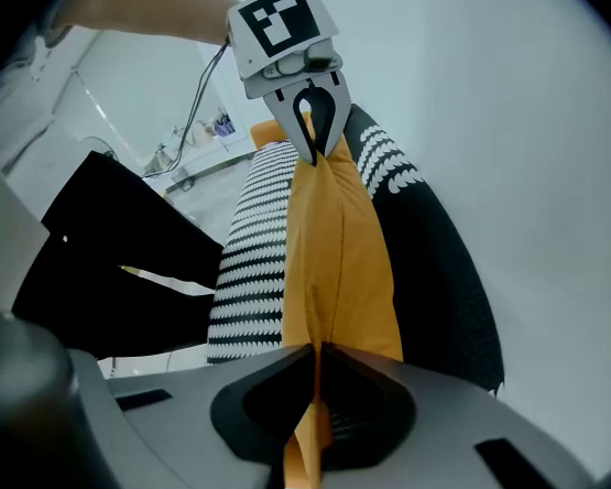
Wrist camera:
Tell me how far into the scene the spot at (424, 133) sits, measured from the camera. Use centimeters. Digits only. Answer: 26.1
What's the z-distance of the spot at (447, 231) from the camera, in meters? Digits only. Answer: 0.224
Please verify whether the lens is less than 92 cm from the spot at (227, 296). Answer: yes
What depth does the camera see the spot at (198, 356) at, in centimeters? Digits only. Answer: 84.8
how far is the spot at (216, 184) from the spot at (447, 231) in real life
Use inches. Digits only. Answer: 88.1
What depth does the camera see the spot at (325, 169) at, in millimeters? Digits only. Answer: 186
